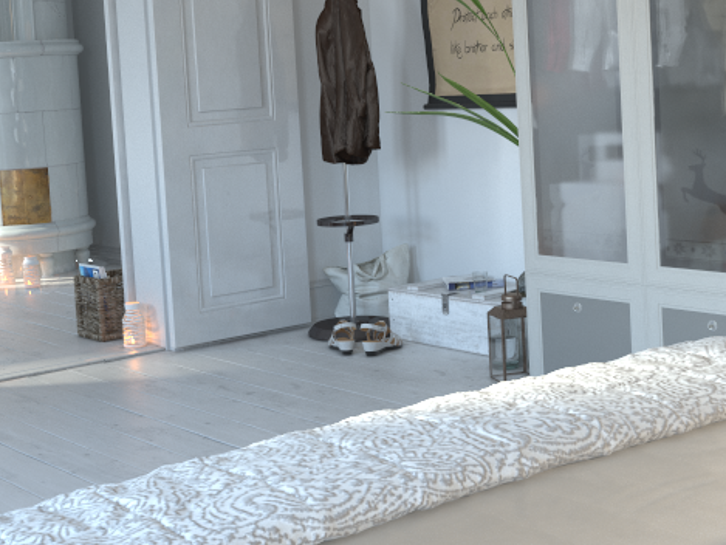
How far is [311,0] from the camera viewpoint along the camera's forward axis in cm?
577

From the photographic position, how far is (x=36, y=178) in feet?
25.1

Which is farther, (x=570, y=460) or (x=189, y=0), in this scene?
(x=189, y=0)

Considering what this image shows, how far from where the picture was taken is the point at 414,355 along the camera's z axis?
5.14 m

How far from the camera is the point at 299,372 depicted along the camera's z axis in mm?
4947

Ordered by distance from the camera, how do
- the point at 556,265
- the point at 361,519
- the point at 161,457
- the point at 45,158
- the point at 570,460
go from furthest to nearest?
the point at 45,158
the point at 556,265
the point at 161,457
the point at 570,460
the point at 361,519

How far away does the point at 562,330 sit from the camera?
430cm

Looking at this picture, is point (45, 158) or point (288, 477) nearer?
point (288, 477)

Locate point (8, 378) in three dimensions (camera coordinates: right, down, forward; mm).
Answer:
(-1312, 392, 5068)

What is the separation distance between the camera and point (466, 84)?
552 centimetres

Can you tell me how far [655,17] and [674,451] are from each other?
4.89m

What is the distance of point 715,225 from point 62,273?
12.5 feet

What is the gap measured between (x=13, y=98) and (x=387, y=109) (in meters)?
2.61

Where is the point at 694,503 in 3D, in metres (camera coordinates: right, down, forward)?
(0.36, 0.25, 1.55)

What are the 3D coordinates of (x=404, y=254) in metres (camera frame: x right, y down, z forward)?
(0.18, -0.08, 5.89)

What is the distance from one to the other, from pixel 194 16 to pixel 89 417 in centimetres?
173

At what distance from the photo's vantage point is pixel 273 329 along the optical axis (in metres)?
5.68

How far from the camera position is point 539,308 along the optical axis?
14.3 ft

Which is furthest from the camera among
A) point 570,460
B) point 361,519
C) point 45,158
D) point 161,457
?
point 45,158

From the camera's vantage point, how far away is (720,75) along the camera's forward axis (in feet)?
19.1

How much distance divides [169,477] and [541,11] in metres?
5.56

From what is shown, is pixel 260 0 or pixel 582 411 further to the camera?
pixel 260 0

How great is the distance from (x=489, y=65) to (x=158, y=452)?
2.23m
